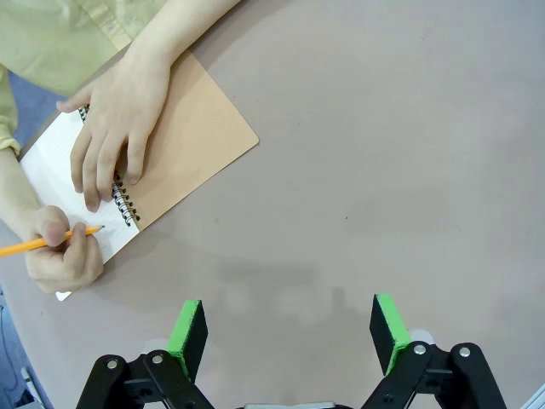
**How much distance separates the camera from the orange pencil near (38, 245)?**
About 22.1 centimeters.

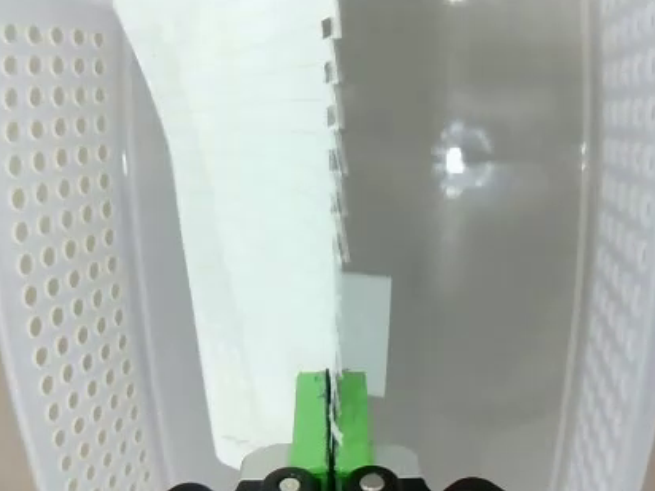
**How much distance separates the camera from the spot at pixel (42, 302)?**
About 20.0 centimeters.

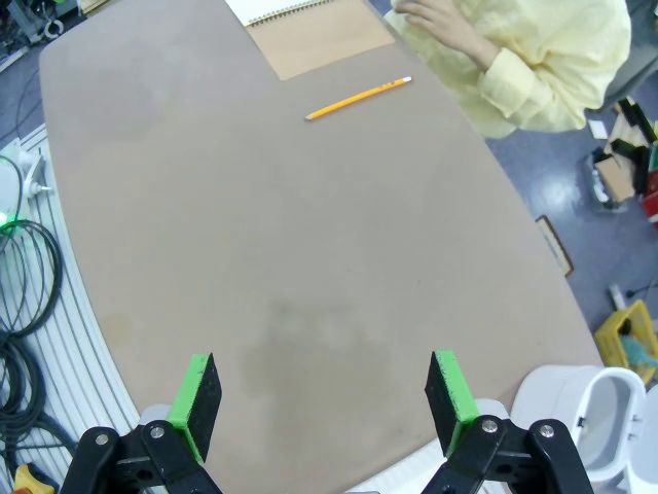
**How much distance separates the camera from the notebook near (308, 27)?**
About 53.1 centimeters.

